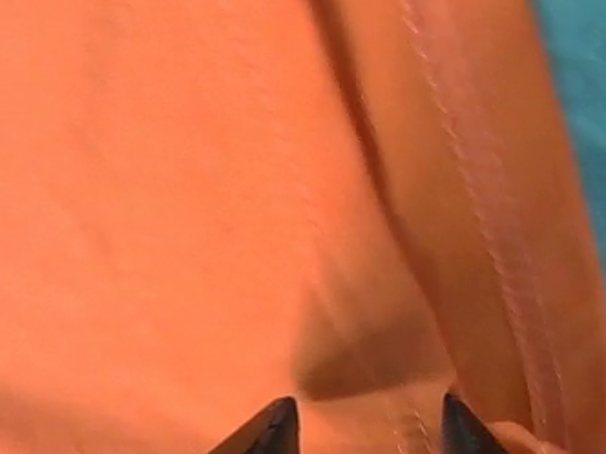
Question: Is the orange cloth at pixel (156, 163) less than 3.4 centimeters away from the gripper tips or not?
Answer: Nope.

